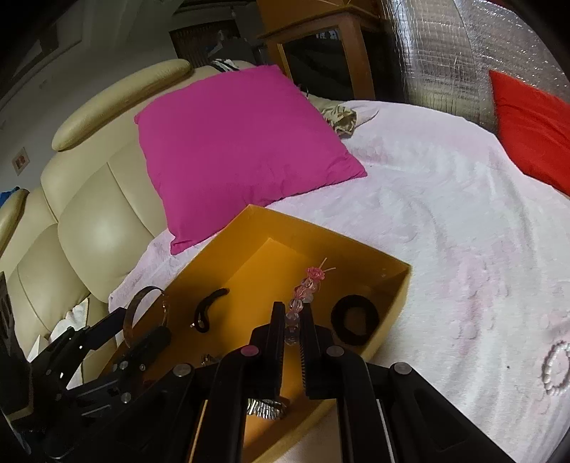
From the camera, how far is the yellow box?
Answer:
about 28.7 centimetres
